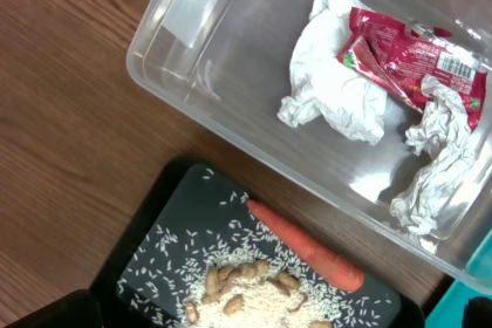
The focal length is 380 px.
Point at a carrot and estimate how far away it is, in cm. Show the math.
Location: (336, 270)
Opposite edges: (252, 214), (360, 286)
Apparent size = √((360 − 252)² + (286 − 214)²) = 130 px
Real size ≈ 11.9 cm
Depth = focal length × real size / apparent size = 380 × 11.9 / 130 = 34.8 cm
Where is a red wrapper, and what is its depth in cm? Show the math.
Location: (394, 53)
Opposite edges: (347, 42), (485, 88)
Apparent size = √((485 − 347)² + (88 − 42)²) = 145 px
Real size ≈ 12.2 cm
Depth = focal length × real size / apparent size = 380 × 12.2 / 145 = 32.0 cm
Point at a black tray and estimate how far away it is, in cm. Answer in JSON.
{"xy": [191, 183], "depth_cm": 37.3}
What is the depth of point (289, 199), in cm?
37.1
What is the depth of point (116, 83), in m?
0.374
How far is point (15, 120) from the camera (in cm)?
38.3
